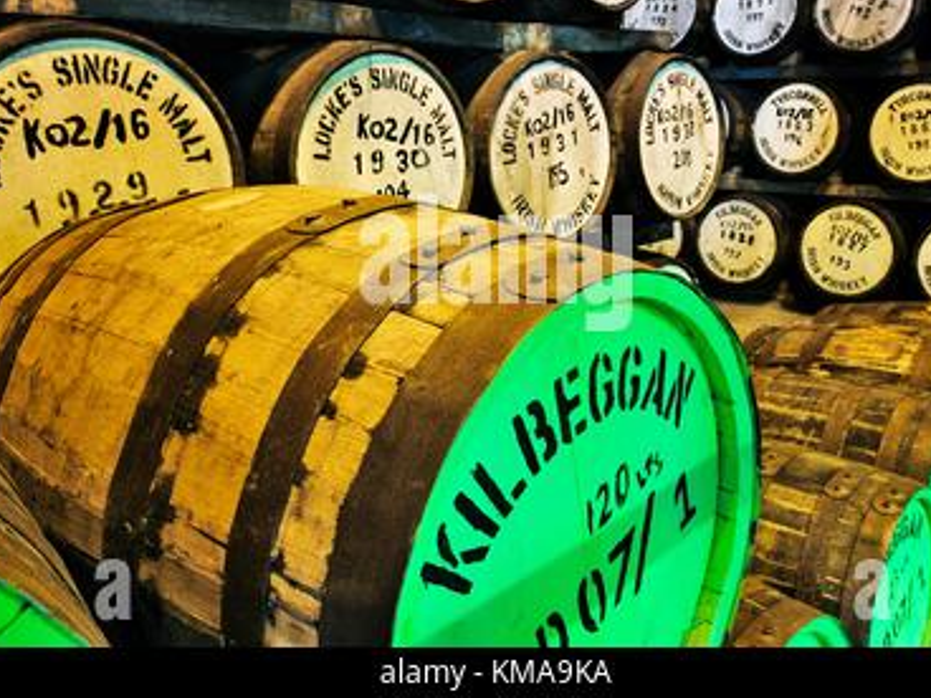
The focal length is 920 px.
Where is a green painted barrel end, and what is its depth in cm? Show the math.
Location: (595, 484)
Opposite edges: (481, 643), (717, 312)
Size in pixels = sqrt((717 - 481)**2 + (643 - 312)**2) = 407 px
Physical size ~ 48.3 cm
Distance from the camera = focal length * physical size / size in pixels = 920 * 48.3 / 407 = 109.2 cm
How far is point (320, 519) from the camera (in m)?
0.937
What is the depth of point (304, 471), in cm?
95.8
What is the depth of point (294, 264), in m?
1.144
